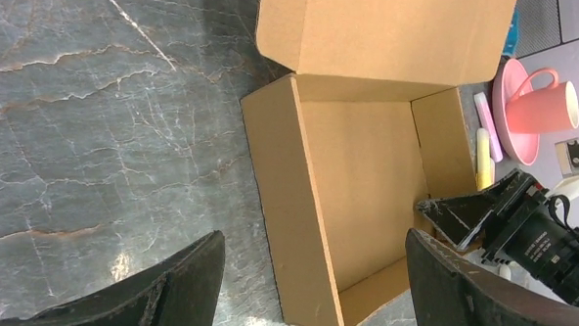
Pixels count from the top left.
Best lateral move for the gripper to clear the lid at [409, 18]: left.
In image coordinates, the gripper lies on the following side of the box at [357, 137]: left.
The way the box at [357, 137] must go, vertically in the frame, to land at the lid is up.
